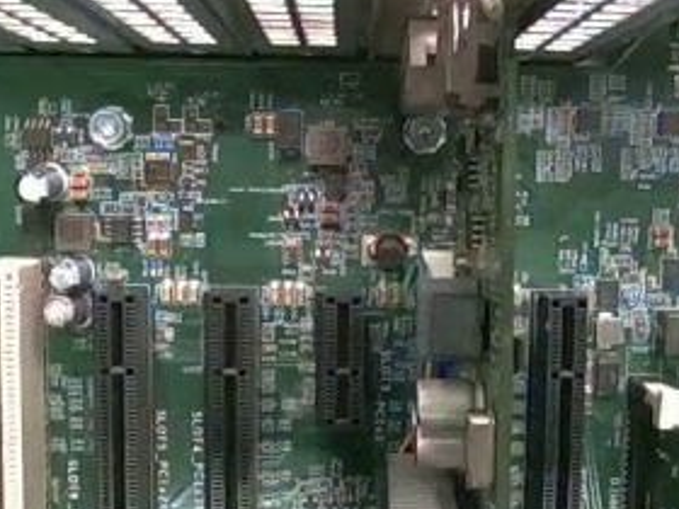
In this photo, does the motherboard seen at column 258, row 224 lie less than 8 centimeters from the point the shot was taken from?
No.
Is the point at column 137, row 54 less than 10 centimeters out from the lens?
No.
Estimate the distance between the camera and the point at column 304, row 49.
Approximately 17.0 centimeters.
I'm wondering how far the motherboard seen at column 258, row 224 is from the point at column 272, row 505.
That's roughly 5.4 centimeters.
